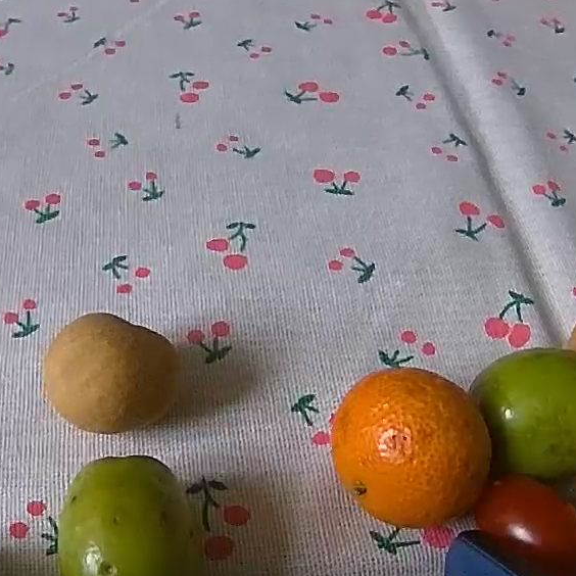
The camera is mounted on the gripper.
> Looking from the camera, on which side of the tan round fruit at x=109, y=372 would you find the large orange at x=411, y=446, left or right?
right
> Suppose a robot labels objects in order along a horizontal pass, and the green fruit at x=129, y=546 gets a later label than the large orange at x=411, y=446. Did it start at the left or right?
right
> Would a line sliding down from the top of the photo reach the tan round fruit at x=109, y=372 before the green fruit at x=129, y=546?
yes
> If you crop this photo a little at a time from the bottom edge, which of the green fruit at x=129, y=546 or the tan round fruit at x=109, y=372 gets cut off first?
the green fruit
